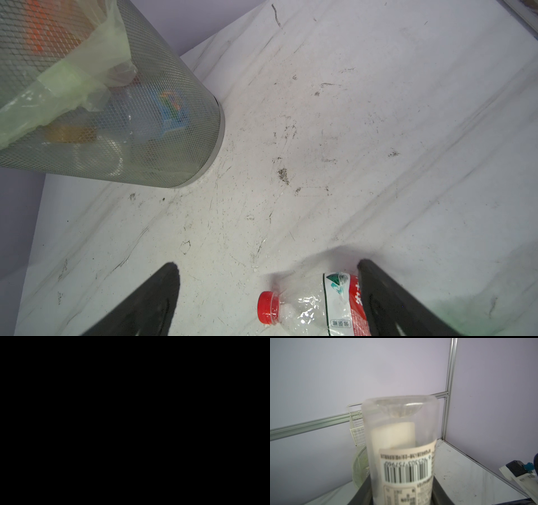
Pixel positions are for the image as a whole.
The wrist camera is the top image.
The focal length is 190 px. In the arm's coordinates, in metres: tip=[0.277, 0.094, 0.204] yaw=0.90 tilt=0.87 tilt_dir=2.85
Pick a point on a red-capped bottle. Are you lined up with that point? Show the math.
Red-capped bottle: pixel (314, 305)
Spot straight below the gripper: (321, 244)
Offset right in the image ≈ -0.012 m
Offset up in the image ≈ -0.066 m
Image right, in the arm's axes = (cos(yaw), sin(yaw)) = (cos(0.90), sin(0.90)) = (0.622, 0.783)
Image up, in the arm's axes = (-sin(yaw), cos(yaw)) = (-0.783, 0.622)
Move = offset right × image right + offset up × image up = -0.012 × (0.622, 0.783) + (-0.066) × (-0.783, 0.622) = (0.044, -0.050) m
New position = tip + move = (0.277, 0.094) + (0.044, -0.050) = (0.321, 0.044) m
Length of the move = √(0.044² + (-0.050)²) = 0.067 m
Lined up (within 0.02 m)? 0.067 ≥ 0.02, so no
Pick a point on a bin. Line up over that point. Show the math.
Bin: pixel (116, 136)
Spot straight below the gripper: (321, 244)
Offset right in the image ≈ -0.188 m
Offset up in the image ≈ 0.114 m
Image right, in the arm's axes = (cos(yaw), sin(yaw)) = (cos(0.90), sin(0.90)) = (0.622, 0.783)
Image up, in the arm's axes = (-sin(yaw), cos(yaw)) = (-0.783, 0.622)
Move = offset right × image right + offset up × image up = -0.188 × (0.622, 0.783) + 0.114 × (-0.783, 0.622) = (-0.206, -0.076) m
New position = tip + move = (0.277, 0.094) + (-0.206, -0.076) = (0.071, 0.018) m
Length of the move = √((-0.206)² + (-0.076)²) = 0.220 m
Lined up before the move (within 0.02 m)? 0.220 ≥ 0.02, so no
